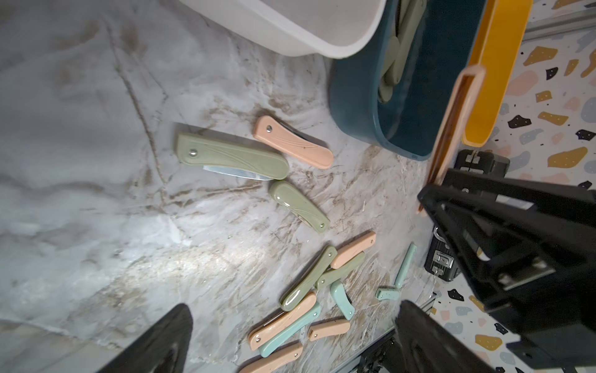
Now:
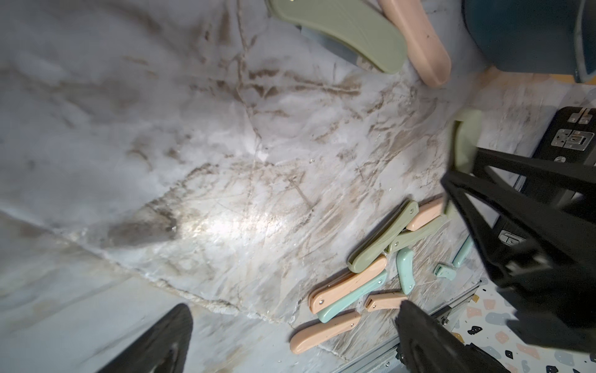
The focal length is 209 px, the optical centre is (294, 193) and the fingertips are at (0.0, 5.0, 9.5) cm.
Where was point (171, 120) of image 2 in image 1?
[114, 236]
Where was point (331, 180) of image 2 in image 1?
[250, 246]
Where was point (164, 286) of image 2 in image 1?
[113, 348]
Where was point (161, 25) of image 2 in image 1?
[104, 186]
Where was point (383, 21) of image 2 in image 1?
[262, 154]
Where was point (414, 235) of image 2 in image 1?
[340, 271]
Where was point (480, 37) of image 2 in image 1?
[350, 133]
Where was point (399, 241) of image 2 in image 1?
[325, 279]
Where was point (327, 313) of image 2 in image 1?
[266, 348]
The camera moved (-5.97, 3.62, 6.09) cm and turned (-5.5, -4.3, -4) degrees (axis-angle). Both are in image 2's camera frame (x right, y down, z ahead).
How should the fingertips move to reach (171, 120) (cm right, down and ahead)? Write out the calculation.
Match in image 1: (114, 236)
Lens distortion: small, but non-square pixels can throw off triangulation
Estimated depth ≈ 9.6 cm
Right of the camera ≈ -5.6 cm
Down from the camera ≈ -3.1 cm
From the fingertips = (right, down, depth) − fingertips = (-5.6, -3.1, 9.6) − (0.0, 5.0, 9.5) = (-5.6, -8.1, 0.1) cm
Is that point where the fingertips would close? no
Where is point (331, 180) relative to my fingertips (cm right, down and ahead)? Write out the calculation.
Match in image 1: (250, 246)
Lens distortion: small
Without the rotation = (250, 246) rotated by (5.5, 4.3, 4) degrees = (264, 222)
Shift in x = 264 − 331 = -67 px
Pixels from centre = 264 − 294 = -30 px
Depth = (focal length × move right − pixels from centre × move ahead) / shift = (209 × (-5.97) − (-30) × 6.09) / (-67) = (-1247.73 − (-182.7)) / (-67) = -1065.03 / (-67) = 15.9 cm
Right of the camera = (x − centre x) × depth / focal length = (331 − 294) × 15.9 / 209 = 2.8 cm
Down from the camera = (y − centre y) × depth / focal length = (180 − 193) × 15.9 / 209 = -1.0 cm
From the fingertips = (right, down, depth) − fingertips = (2.8, -1.0, 15.9) − (0.0, 5.0, 9.5) = (2.8, -6.0, 6.4) cm
Is that point where the fingertips would close? no
